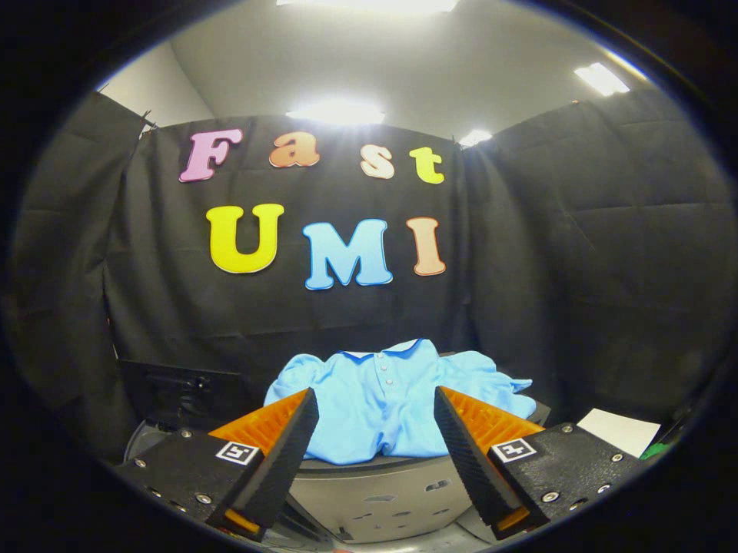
How far do you reckon the spot at <401, 198> is from the spot at <342, 290>, in centimetres? Number only. 57.7
Could you estimate how far the spot at <321, 392> is from the camera, in centimetres? Number only. 31.5
Find the depth of the spot at <401, 198>. (in centimetres) Number only. 115.4
Is the spot at <342, 152> out past 200 cm from the camera? No.
Distance between the spot at <321, 392> and the spot at <344, 230> please
(in centimetres) Number only. 85.3
